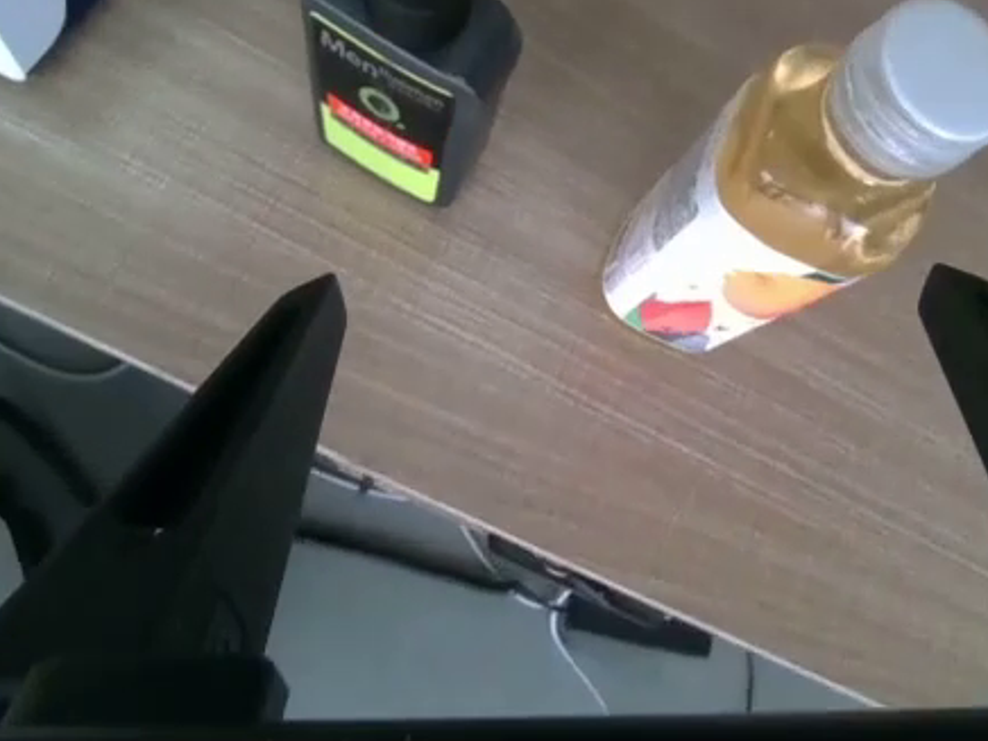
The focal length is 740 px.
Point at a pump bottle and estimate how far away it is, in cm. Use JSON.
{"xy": [404, 53], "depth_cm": 22.0}
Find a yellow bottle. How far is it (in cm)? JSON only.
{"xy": [823, 186], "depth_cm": 17.8}
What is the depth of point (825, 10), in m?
0.394
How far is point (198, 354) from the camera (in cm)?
28.0
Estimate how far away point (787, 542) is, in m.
0.326
